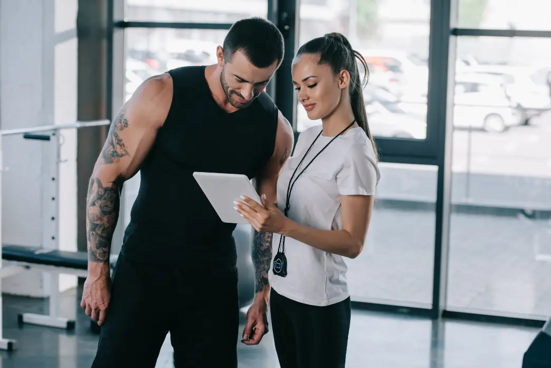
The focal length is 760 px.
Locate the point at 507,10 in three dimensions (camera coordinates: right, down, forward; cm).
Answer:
(129, -96, 425)

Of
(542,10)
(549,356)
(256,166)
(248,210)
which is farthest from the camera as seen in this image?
(542,10)

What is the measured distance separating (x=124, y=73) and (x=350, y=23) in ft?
4.92

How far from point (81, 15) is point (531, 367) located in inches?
127

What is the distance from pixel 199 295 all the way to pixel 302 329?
36cm

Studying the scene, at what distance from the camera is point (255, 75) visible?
198 cm

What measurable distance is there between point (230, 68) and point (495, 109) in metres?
2.74

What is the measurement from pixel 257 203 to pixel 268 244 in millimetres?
468

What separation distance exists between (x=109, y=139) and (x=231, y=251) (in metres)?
0.49

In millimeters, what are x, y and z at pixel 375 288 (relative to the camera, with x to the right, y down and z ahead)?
(611, 638, 4676)

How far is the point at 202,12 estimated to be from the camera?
475cm

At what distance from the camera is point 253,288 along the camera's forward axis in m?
4.16

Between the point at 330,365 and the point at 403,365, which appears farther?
the point at 403,365

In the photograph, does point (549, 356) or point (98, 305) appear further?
point (549, 356)

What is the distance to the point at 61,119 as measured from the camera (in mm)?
4573

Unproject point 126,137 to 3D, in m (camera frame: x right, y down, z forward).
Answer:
(-0.40, -0.13, 2.04)

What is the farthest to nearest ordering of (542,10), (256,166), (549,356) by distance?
1. (542,10)
2. (549,356)
3. (256,166)

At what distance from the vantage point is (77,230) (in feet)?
15.8

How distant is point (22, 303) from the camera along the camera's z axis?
14.8ft

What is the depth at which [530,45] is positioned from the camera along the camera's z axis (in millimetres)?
4233

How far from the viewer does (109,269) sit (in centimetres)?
213

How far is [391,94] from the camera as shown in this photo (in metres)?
4.51

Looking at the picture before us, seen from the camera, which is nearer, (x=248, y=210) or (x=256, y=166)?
(x=248, y=210)
